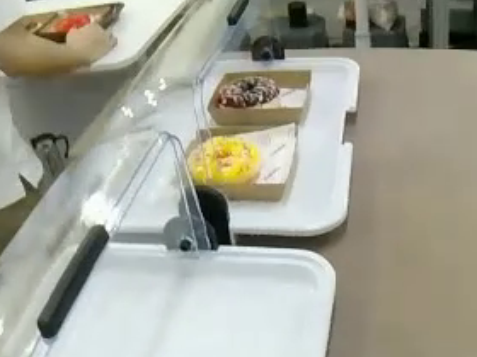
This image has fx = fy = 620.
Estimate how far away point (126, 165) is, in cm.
48.6
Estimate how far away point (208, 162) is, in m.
0.765
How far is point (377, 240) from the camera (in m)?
0.667
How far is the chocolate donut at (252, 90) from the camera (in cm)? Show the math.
True size ≈ 9.0 cm
Opposite edges: (218, 92), (278, 92)
Size in the image = 278 - 218 = 60 px
Depth = focal length × true size / size in the image = 620 × 9.0 / 60 = 93.0 cm
